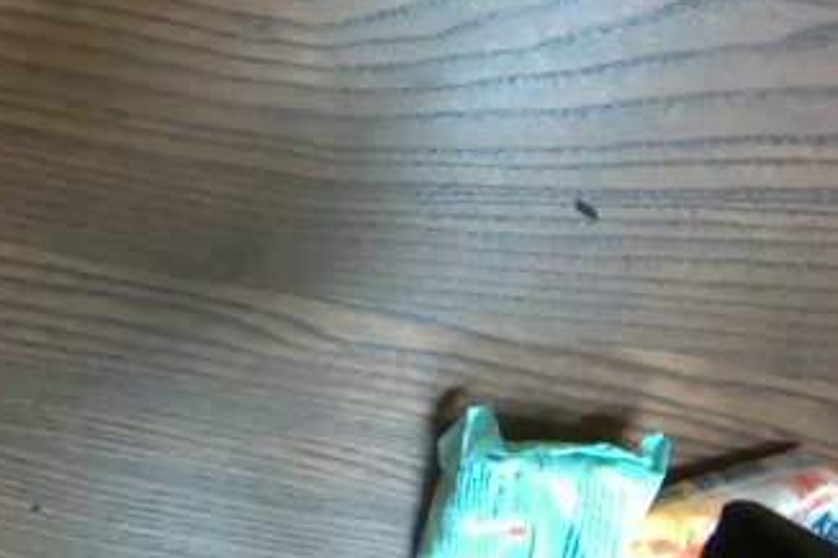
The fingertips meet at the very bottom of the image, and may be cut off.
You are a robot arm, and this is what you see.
Q: how much further forward from the gripper tips to the teal packet at pixel [535, 502]
A: 5.3in or so.
Q: sideways move needed to align with the teal packet at pixel [535, 502]?
A: 3.1in right, approximately.
